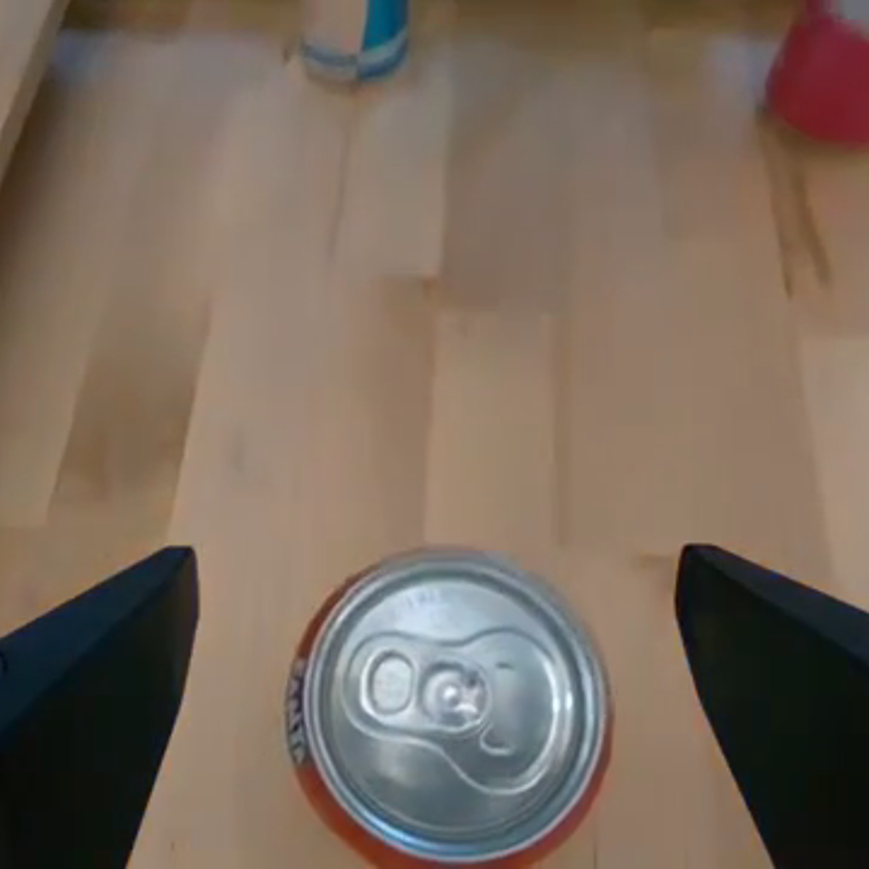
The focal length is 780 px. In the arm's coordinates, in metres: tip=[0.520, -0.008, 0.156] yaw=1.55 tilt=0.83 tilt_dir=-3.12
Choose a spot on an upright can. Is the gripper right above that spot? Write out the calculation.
Upright can: at (447, 708)
Going straight down, the gripper lands at: (418, 646)
Gap right in the picture ≈ 0.005 m
Gap up in the picture ≈ -0.011 m
Picture right, in the arm's axes = (cos(yaw), sin(yaw)) = (cos(1.55), sin(1.55)) = (0.021, 1.000)
Picture up, in the arm's axes = (-sin(yaw), cos(yaw)) = (-1.000, 0.021)
Move = gap right × picture right + gap up × picture up = 0.005 × (0.021, 1.000) + (-0.011) × (-1.000, 0.021) = (0.011, 0.005) m
Goal = tip + move = (0.520, -0.008) + (0.011, 0.005) = (0.531, -0.003) m
Length of the move = √(0.011² + 0.005²) = 0.012 m
Lined up (within 0.02 m)? 0.012 < 0.02, so yes
